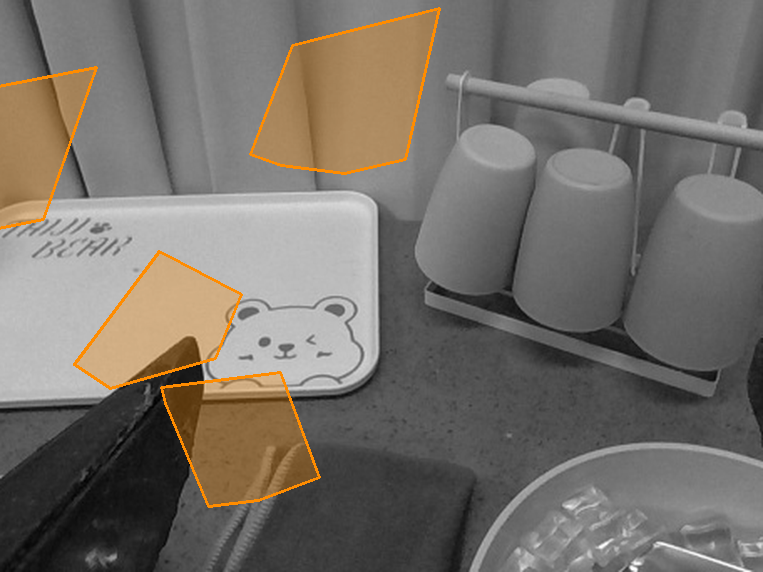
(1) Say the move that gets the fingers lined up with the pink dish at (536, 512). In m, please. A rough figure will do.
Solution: Right by 0.05 m and down by 0.19 m.
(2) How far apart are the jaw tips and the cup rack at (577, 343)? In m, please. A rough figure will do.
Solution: ~0.41 m.
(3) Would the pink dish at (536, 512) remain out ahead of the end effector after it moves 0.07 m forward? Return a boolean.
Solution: True
